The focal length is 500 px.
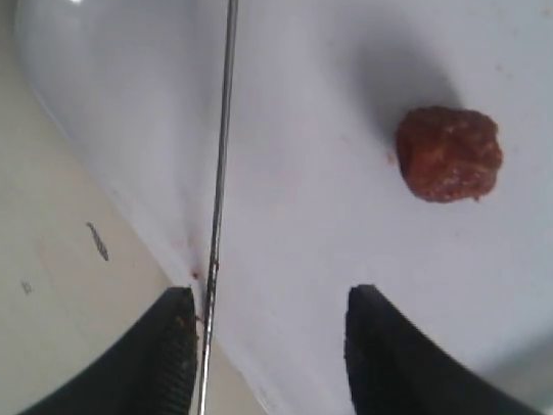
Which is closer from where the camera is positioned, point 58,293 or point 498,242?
point 498,242

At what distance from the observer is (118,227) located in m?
0.166

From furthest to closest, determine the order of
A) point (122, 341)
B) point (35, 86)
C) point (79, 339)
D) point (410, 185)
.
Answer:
1. point (79, 339)
2. point (35, 86)
3. point (410, 185)
4. point (122, 341)

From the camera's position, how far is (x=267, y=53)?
0.479ft

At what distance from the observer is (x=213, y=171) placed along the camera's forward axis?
6.15 inches

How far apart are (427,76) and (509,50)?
22mm

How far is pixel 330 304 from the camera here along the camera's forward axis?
0.162 m

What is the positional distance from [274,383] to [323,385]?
0.016 m

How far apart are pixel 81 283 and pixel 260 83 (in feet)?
0.298

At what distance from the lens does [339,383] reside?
0.168 meters

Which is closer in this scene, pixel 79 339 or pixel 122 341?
pixel 122 341

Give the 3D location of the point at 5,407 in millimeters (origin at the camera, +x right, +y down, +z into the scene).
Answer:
(-99, 73, 187)

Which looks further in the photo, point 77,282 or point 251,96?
point 77,282

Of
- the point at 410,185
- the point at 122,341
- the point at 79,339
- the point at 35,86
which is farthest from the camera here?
the point at 79,339

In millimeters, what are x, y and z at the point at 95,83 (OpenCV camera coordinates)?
(-56, -38, 153)

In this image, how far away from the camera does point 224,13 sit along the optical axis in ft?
0.475

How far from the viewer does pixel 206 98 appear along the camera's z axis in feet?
0.496

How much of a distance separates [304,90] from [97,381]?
9.9cm

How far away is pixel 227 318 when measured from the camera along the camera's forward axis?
16.5 cm

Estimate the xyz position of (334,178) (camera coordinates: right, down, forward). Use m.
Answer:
(0.018, -0.009, 0.153)

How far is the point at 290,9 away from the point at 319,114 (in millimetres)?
31

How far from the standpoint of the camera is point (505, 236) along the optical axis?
0.151m
